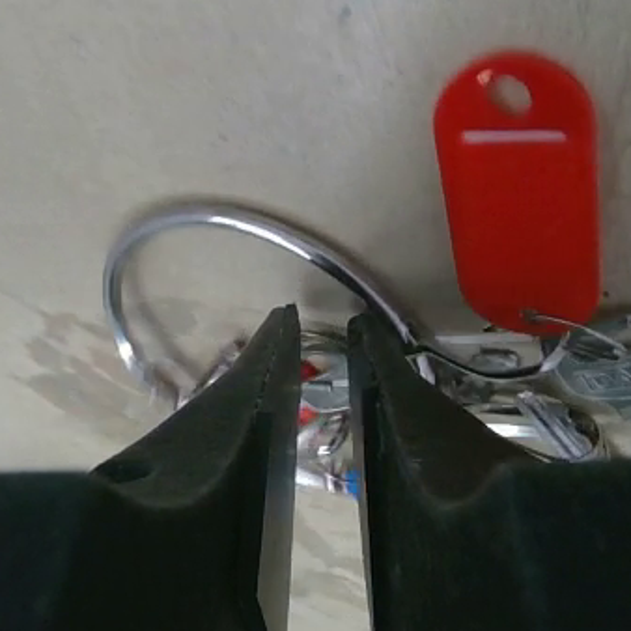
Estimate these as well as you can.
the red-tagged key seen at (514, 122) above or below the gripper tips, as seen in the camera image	above
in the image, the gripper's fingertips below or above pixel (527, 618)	above
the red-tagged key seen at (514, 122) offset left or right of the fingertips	2.7cm right
